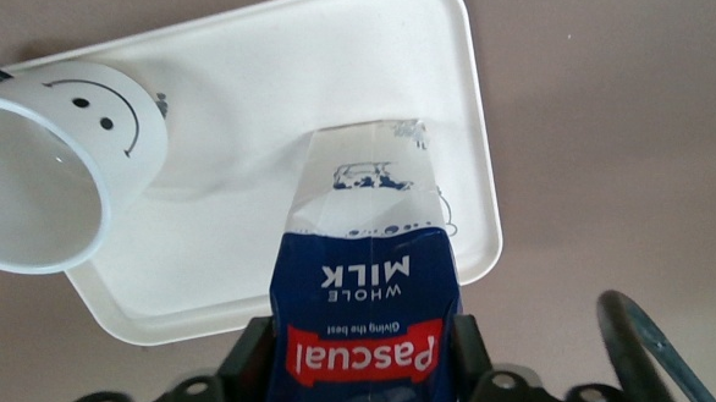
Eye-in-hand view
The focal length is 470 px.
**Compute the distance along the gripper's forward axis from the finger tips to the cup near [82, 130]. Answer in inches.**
~2.6 in.

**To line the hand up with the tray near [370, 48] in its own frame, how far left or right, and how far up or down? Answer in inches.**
0.1 in left, 4.5 in up.

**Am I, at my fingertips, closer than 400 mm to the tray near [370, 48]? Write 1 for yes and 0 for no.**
1

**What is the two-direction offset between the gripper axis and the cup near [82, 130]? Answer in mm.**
134 mm left, 68 mm up.

